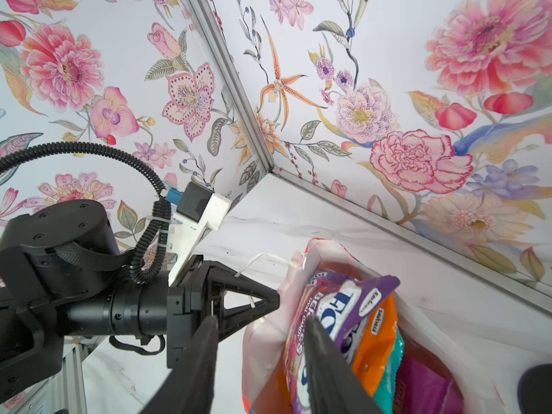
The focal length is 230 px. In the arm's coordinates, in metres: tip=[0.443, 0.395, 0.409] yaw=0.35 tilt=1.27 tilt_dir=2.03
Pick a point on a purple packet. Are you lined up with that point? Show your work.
Purple packet: pixel (342, 299)
Going straight down, the gripper lands at: (345, 411)
Error right in the picture ≈ 0.036 m
Error up in the picture ≈ 0.048 m
Picture right, in the arm's axes = (cos(yaw), sin(yaw)) = (cos(0.35), sin(0.35)) = (0.939, 0.343)
Picture up, in the arm's axes = (-sin(yaw), cos(yaw)) = (-0.343, 0.939)
Move = error right × picture right + error up × picture up = 0.036 × (0.939, 0.343) + 0.048 × (-0.343, 0.939) = (0.017, 0.057) m
Goal = tip + move = (0.443, 0.395) + (0.017, 0.057) = (0.460, 0.452) m
Distance to move = √(0.017² + 0.057²) = 0.059 m
Lined up (within 0.02 m)? 0.059 ≥ 0.02, so no
